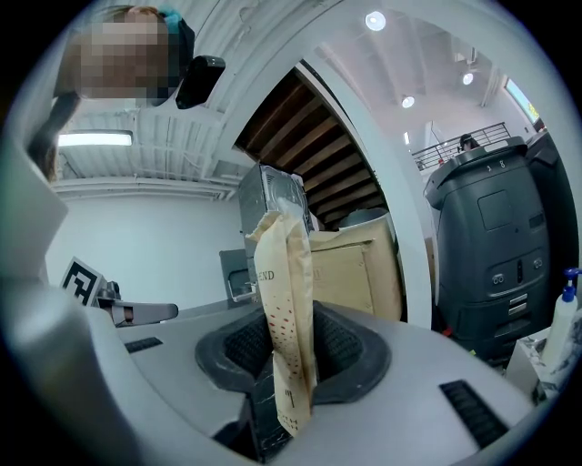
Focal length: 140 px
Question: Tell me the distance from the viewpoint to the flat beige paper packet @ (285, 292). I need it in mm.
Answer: 76 millimetres.

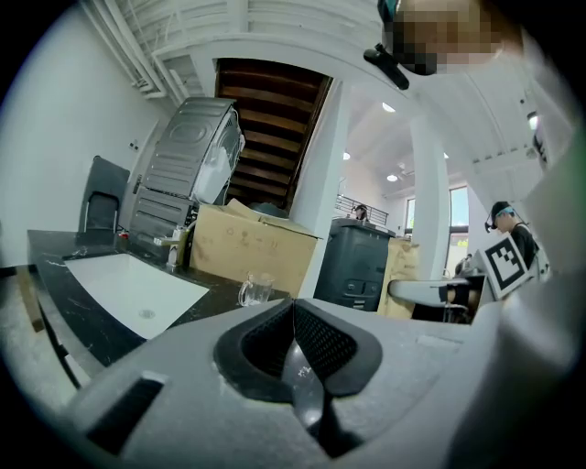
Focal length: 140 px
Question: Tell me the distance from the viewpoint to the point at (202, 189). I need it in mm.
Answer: 810 millimetres.

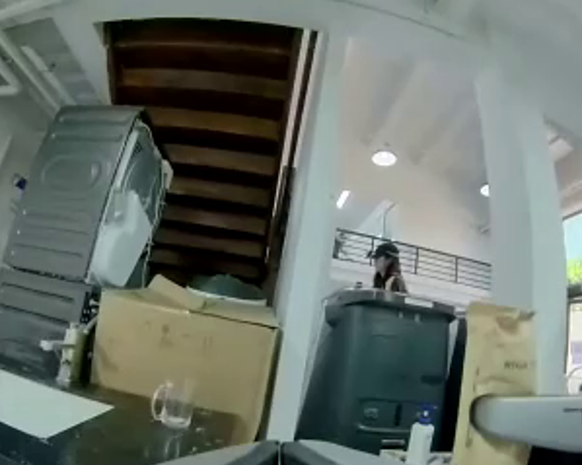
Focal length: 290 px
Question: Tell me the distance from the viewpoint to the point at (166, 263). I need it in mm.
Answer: 2892 millimetres.

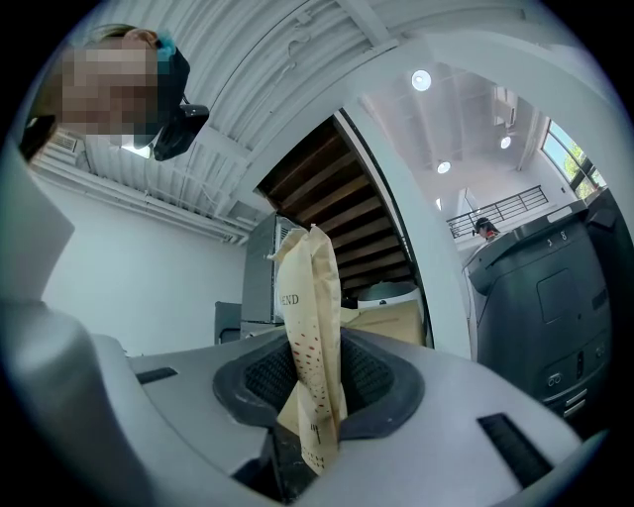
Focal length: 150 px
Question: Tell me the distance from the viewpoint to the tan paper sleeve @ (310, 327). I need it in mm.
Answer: 76 millimetres.

